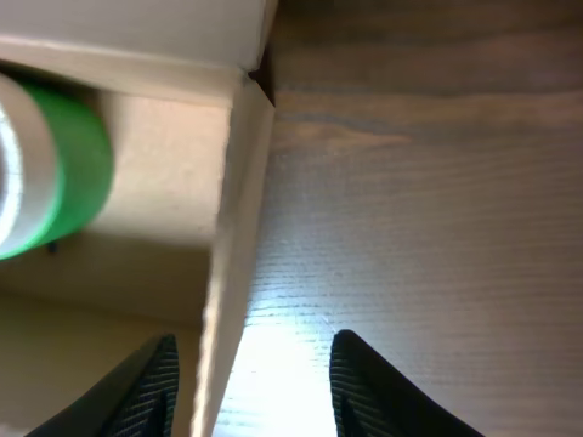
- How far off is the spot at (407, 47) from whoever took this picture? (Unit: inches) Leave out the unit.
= 7.9
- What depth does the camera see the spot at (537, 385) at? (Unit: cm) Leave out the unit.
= 23.0
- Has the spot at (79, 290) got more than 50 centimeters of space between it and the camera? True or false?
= False.
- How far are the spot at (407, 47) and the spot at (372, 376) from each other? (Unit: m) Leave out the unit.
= 0.178
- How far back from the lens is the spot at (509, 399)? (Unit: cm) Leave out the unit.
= 23.2
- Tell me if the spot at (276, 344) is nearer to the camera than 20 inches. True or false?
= True.
